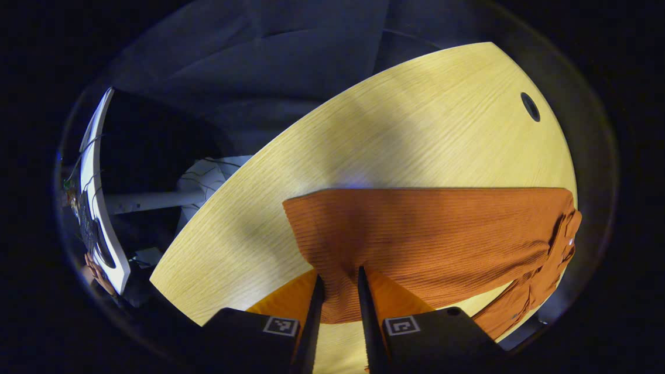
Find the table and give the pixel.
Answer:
(439, 115)

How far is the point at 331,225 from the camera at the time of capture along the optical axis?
123mm

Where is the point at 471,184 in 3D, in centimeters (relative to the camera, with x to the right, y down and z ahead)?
(12.3, -0.5, 13.3)

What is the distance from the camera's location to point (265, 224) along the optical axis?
0.130 metres

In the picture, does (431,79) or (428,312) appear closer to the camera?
(428,312)

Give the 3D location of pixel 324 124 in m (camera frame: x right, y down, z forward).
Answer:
(-0.006, -0.052, 0.130)

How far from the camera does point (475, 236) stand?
0.421ft

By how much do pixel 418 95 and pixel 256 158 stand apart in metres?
0.146

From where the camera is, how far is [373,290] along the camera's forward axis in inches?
3.70

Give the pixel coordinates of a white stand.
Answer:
(96,215)

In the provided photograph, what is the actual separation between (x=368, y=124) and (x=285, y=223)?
10.2 cm

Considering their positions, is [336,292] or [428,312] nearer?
[428,312]

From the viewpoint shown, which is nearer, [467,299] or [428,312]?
[428,312]

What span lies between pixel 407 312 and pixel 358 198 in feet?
0.288

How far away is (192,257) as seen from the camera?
12.8 cm

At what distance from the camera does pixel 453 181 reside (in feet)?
0.435

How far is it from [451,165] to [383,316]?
0.443ft

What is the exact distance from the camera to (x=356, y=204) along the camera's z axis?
0.417ft

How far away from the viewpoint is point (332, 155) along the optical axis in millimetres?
130
